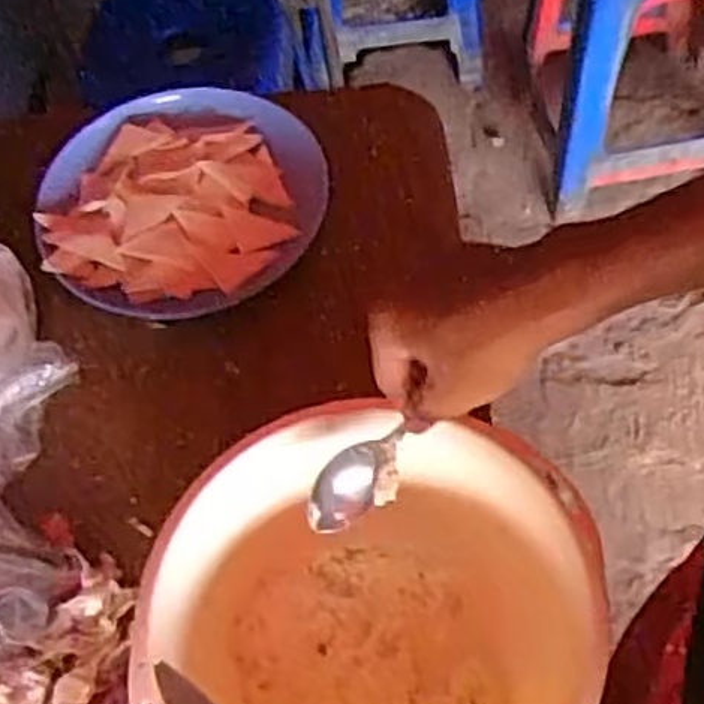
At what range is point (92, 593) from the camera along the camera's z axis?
2.060 feet

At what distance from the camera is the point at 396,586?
2.020ft

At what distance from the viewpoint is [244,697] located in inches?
23.83

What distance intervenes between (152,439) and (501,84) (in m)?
1.31

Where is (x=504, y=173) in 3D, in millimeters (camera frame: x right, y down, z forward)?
(262, -308, 1703)

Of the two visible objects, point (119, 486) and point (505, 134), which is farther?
point (505, 134)

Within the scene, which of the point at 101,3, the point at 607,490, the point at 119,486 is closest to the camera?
the point at 119,486

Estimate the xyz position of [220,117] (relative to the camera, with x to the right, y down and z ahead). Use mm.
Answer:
(-108, -194, 825)

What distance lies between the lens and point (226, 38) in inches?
63.68

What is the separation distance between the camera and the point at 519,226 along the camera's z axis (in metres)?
1.67

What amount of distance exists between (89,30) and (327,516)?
1375 mm

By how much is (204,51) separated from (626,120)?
2.450 ft

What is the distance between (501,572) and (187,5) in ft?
3.97

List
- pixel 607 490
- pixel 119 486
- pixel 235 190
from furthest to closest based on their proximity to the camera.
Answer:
pixel 607 490 → pixel 235 190 → pixel 119 486

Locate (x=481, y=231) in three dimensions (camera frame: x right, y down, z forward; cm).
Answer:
(21.8, -20.2, 165.8)

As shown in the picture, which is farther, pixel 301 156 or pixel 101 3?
pixel 101 3

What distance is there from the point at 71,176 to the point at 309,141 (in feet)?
0.65

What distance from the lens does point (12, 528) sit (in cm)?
63.6

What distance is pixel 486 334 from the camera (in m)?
0.42

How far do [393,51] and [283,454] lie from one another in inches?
52.76

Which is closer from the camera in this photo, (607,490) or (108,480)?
(108,480)

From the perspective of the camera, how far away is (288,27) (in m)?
1.59

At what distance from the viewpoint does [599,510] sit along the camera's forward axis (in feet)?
4.62
